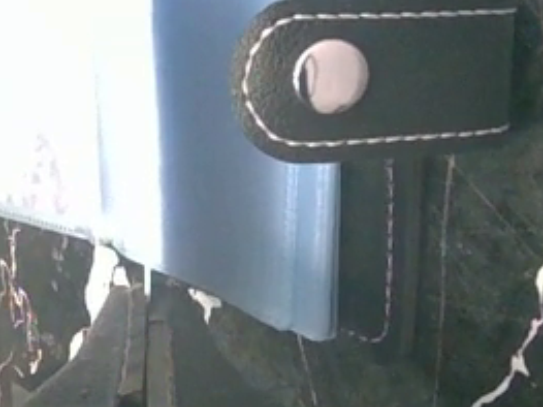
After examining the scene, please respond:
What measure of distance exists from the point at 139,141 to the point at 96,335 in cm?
7.6

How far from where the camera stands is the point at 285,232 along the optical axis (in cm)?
16.4

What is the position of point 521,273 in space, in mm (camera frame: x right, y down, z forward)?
(37, 11, 140)

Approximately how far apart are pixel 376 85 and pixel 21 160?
131mm

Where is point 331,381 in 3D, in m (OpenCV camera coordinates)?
(0.011, 0.034, 0.173)

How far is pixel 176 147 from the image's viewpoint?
17.8cm

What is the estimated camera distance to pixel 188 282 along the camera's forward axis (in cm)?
18.4

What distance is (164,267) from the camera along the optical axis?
18.8 centimetres

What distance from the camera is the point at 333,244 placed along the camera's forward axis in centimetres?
15.9

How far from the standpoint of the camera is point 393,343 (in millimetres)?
160

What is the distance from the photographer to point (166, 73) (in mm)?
176

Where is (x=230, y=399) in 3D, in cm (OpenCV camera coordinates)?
(-0.4, 2.0, 9.2)

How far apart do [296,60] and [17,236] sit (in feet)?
0.525

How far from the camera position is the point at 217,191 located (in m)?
0.173

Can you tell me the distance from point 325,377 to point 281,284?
0.071 ft

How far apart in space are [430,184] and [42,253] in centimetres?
13.4

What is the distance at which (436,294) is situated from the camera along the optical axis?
15.2cm

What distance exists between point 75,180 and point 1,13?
5.2cm
